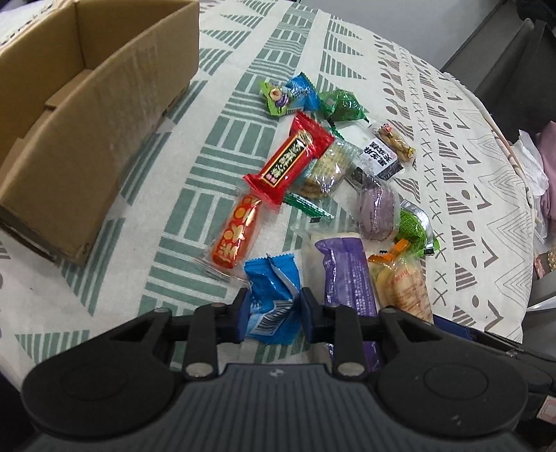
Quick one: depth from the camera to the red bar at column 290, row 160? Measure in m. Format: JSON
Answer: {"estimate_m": 0.169}
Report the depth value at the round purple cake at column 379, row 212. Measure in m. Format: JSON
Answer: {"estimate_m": 0.181}
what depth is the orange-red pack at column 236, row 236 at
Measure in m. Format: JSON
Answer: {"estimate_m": 0.158}
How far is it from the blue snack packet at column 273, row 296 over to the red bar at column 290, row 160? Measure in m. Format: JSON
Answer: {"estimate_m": 0.088}
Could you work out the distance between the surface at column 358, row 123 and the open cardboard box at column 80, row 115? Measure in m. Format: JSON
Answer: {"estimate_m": 0.241}
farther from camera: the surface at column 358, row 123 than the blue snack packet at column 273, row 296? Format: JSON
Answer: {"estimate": true}
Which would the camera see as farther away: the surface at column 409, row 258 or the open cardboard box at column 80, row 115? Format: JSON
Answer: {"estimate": "surface at column 409, row 258"}
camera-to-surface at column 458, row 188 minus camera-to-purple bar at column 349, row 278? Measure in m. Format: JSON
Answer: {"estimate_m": 0.111}
